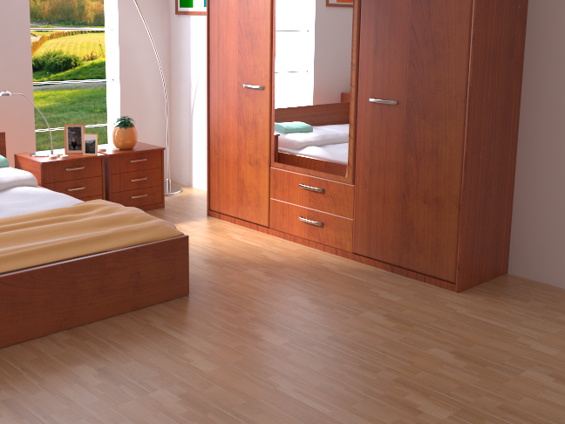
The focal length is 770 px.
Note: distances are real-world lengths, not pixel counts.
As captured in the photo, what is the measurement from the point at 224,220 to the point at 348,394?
2.48 meters

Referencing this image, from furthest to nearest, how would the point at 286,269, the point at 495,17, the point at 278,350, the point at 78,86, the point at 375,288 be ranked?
the point at 78,86 > the point at 286,269 > the point at 375,288 > the point at 495,17 > the point at 278,350

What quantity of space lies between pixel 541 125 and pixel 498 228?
0.57 m

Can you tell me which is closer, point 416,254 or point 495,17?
point 495,17

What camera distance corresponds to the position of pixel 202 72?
5.79m

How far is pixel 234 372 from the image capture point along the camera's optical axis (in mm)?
2961

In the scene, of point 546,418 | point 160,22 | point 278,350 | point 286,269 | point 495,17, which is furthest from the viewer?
point 160,22

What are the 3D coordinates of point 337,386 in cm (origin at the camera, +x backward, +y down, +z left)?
(-285, 64, -20)

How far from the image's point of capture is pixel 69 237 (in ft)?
11.4

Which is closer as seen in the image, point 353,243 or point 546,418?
point 546,418

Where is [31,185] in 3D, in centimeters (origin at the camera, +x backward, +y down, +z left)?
(-458, -16, 147)

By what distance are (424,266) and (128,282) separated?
1.49m

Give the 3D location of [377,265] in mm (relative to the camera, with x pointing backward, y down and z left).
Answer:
(-4192, 289, -517)

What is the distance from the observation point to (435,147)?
3793 mm

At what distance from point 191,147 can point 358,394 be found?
11.7 feet

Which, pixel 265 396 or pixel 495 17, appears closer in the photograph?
pixel 265 396

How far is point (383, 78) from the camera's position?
3.96 m

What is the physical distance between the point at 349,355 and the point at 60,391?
110 centimetres

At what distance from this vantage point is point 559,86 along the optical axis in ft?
12.3

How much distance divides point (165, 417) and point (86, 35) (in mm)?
5531

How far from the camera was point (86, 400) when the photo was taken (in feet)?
8.99

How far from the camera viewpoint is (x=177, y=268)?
12.1 ft

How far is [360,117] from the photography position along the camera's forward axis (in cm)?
412
